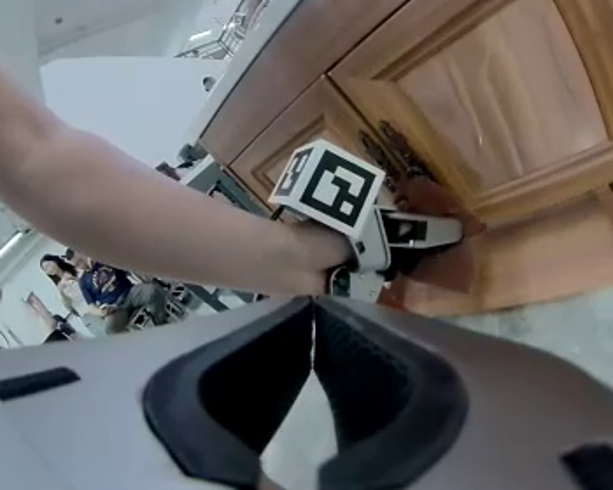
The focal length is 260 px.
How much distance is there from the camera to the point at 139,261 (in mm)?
206

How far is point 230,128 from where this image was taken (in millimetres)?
372

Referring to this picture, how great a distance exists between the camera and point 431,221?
0.245 m

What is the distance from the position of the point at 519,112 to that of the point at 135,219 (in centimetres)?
35.7

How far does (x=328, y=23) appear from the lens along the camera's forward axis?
196 millimetres

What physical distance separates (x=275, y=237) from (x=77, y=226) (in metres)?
0.164

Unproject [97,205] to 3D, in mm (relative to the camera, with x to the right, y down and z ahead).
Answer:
(-162, -22, 175)

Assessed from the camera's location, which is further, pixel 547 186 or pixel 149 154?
pixel 149 154

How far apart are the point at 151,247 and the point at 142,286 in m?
2.592

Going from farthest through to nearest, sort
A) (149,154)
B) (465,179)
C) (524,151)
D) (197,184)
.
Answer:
(149,154) → (197,184) → (465,179) → (524,151)

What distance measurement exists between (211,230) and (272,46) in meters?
0.212

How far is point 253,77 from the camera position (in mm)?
282

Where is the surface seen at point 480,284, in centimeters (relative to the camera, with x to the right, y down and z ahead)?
(37.8, 10.3, 53.5)

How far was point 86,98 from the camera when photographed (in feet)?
8.613

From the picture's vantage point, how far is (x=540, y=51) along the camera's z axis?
14.0 cm

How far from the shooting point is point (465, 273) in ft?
0.920

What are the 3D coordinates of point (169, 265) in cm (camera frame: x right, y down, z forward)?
(-11.2, 2.0, 21.0)

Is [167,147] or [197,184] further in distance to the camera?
[167,147]

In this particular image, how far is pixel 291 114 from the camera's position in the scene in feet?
1.000

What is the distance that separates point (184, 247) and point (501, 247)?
62.2 centimetres

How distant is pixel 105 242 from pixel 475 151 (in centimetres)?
36.6

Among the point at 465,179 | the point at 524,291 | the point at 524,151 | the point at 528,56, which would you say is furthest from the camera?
the point at 524,291

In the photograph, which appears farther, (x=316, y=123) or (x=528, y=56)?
(x=316, y=123)
